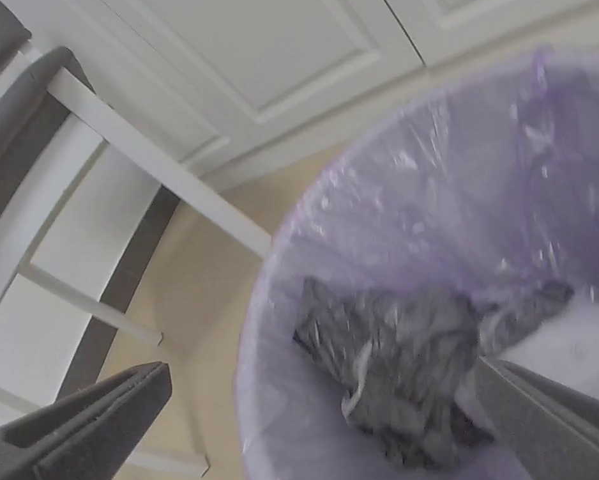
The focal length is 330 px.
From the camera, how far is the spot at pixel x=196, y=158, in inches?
33.3 in
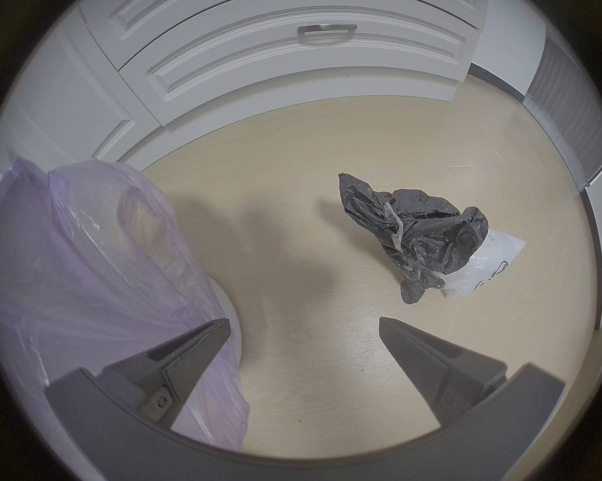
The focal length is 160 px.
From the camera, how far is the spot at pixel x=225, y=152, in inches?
11.6 in
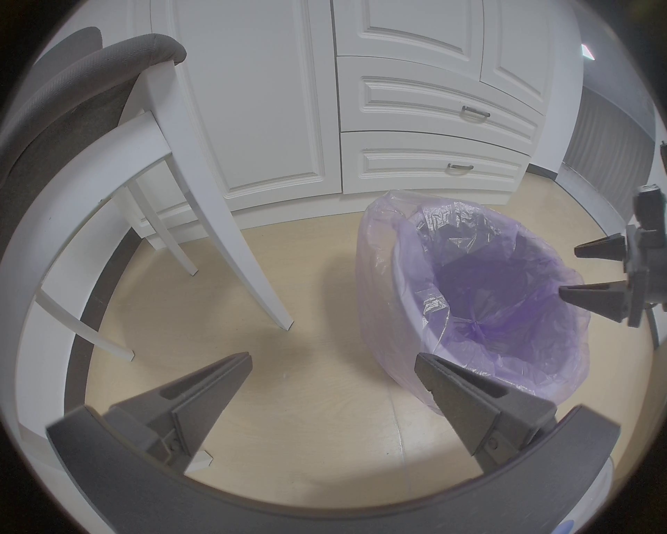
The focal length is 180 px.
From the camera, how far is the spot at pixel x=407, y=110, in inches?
13.5 in
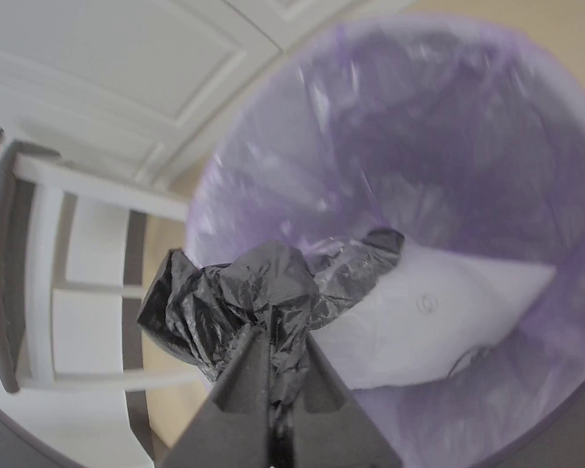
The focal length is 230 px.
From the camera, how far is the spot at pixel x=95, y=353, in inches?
27.0 in
